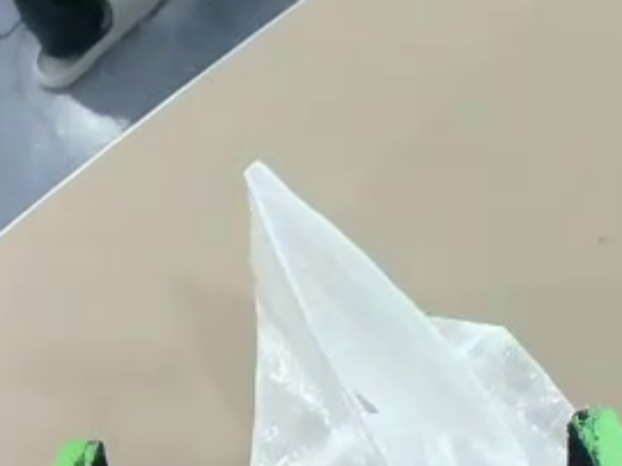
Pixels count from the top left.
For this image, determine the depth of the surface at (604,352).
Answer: approximately 41.4 centimetres
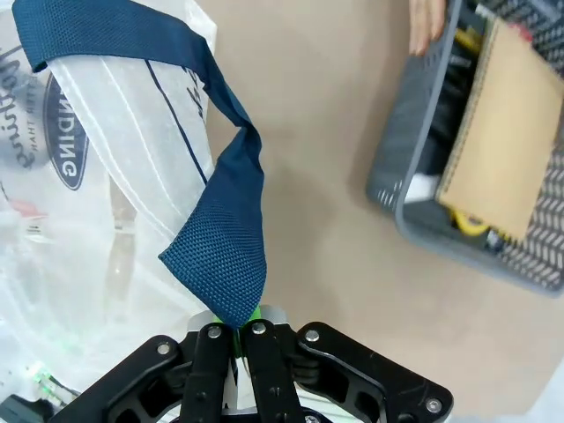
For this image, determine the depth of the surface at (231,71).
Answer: approximately 32.9 centimetres
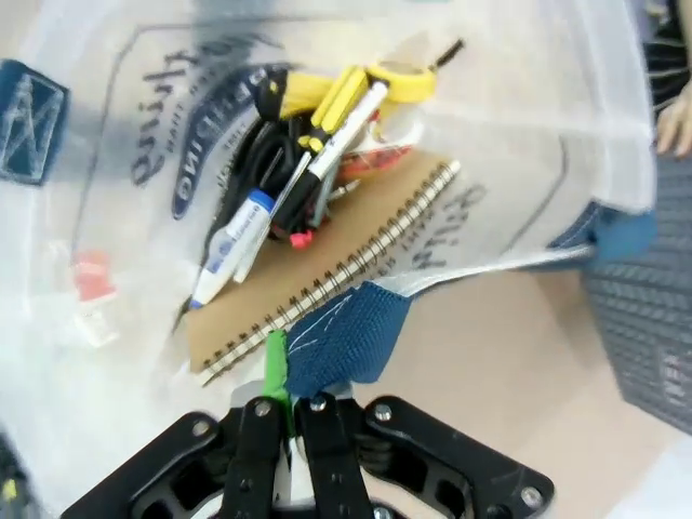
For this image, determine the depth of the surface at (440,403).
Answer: approximately 37.2 centimetres
